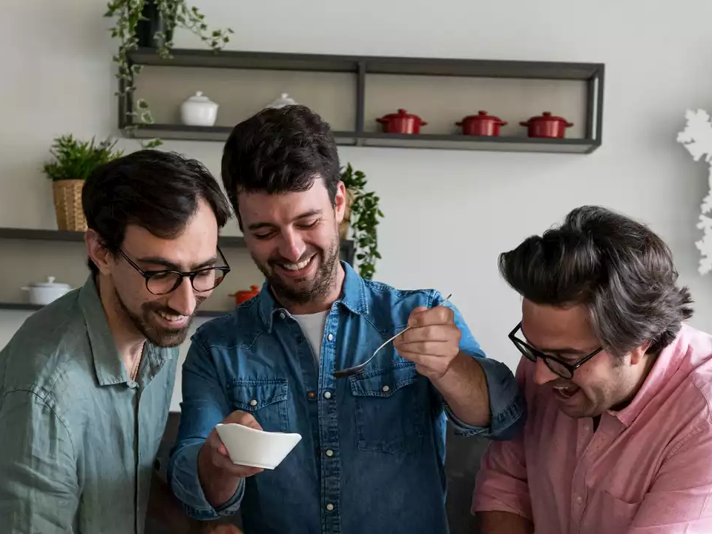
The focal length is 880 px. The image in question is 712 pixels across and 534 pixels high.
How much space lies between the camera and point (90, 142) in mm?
3517

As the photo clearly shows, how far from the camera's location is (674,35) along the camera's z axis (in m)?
3.52

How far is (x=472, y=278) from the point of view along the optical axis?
11.7ft

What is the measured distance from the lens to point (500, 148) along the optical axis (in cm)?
349

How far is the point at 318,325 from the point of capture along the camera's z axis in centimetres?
175

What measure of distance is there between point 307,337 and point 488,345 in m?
1.94

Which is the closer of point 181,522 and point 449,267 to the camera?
point 181,522

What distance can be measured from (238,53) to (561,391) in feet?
7.26

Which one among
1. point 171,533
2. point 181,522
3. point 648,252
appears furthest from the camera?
point 171,533

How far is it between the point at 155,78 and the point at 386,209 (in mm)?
1056

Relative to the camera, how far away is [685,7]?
3513mm

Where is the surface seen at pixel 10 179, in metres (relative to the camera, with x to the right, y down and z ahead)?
(-1.39, -0.35, 3.54)

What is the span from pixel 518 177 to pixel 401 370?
2.01m

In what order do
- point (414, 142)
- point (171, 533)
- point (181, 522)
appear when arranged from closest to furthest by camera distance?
point (181, 522) < point (171, 533) < point (414, 142)

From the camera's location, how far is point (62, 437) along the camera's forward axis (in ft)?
4.54

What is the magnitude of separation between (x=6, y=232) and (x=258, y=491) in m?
2.11

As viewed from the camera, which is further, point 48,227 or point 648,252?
point 48,227

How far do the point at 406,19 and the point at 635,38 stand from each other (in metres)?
0.93

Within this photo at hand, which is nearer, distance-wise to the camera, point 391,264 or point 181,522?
point 181,522

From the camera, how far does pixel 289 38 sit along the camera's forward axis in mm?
3517

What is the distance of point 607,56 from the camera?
3528 millimetres

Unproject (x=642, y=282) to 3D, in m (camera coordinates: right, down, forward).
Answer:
(0.48, 0.03, 1.46)

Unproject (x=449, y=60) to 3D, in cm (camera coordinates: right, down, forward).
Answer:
(36, -78, 331)
